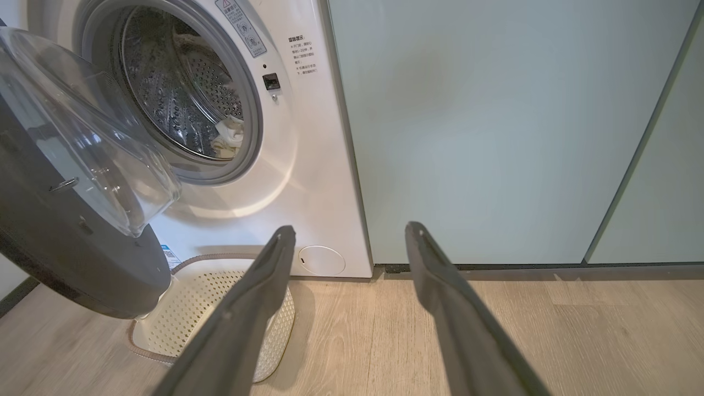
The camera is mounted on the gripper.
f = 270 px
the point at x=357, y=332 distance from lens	55.7 centimetres
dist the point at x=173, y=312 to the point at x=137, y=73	53.2 centimetres
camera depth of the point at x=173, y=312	58.1 centimetres
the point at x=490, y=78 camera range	33.6 centimetres
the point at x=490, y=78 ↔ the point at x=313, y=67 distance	23.0 centimetres
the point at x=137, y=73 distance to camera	57.0 centimetres
